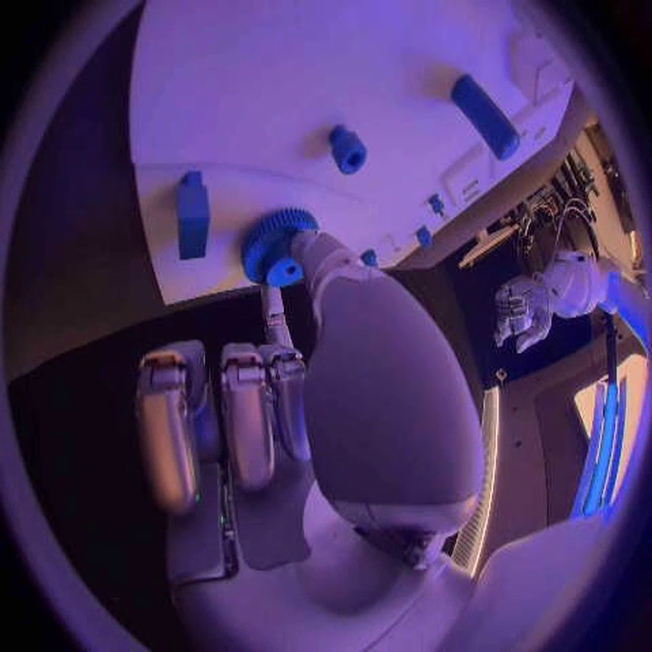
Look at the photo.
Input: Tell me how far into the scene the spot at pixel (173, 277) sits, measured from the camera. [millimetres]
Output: It's 105 millimetres away.
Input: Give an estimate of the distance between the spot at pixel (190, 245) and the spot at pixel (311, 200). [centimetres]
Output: My estimate is 7.8 centimetres.
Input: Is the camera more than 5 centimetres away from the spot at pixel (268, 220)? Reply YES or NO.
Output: YES
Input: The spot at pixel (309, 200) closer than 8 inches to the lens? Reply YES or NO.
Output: YES
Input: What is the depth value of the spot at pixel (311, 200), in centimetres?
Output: Approximately 11.1 centimetres.
